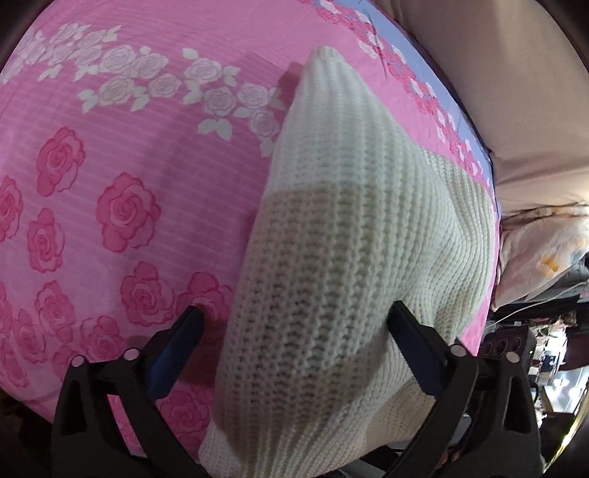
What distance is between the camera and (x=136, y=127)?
8.6cm

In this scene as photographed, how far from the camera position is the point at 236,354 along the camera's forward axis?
0.269ft

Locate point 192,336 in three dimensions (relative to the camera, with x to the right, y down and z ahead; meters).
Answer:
(-0.047, 0.045, 0.093)

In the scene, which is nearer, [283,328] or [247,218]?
[283,328]

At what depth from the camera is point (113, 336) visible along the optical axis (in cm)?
7.9

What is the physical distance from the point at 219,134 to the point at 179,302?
0.297 feet

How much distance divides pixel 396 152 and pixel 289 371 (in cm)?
9.9

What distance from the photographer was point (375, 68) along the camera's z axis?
7.82 inches

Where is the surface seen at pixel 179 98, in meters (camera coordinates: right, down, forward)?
(-0.063, -0.079, 0.097)

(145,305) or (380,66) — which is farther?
(380,66)

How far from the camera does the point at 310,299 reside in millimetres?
77

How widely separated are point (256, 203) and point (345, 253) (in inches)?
2.52

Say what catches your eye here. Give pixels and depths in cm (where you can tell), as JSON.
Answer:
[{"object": "pale printed bag", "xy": [544, 250]}, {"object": "pink rose bedspread", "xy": [122, 154], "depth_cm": 8.3}, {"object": "folded white knitted sweater", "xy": [353, 235], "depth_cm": 7.8}]

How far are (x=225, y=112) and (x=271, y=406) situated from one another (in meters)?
0.148

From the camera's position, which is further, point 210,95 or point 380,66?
point 380,66

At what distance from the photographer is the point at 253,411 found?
0.075 m

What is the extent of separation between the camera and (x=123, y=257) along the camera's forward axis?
86 mm

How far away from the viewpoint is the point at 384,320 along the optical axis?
89 millimetres
